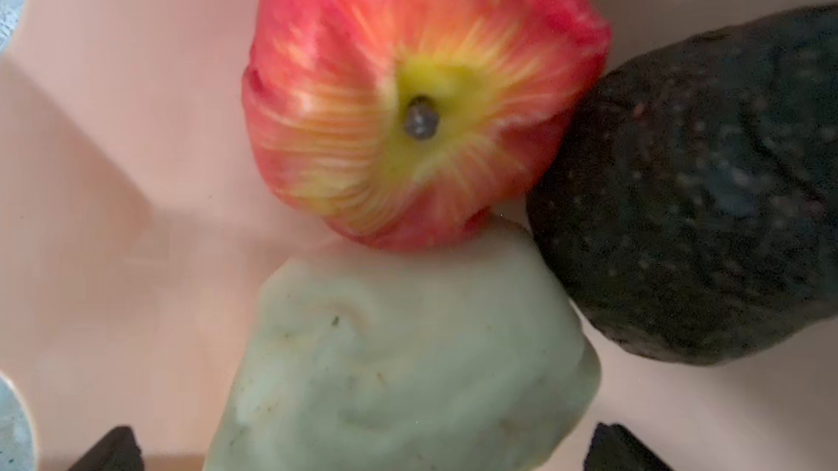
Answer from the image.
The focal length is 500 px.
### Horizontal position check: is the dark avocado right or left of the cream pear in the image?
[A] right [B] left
[A]

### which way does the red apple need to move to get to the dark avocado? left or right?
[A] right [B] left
[A]

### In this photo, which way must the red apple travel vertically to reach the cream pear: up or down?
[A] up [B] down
[B]

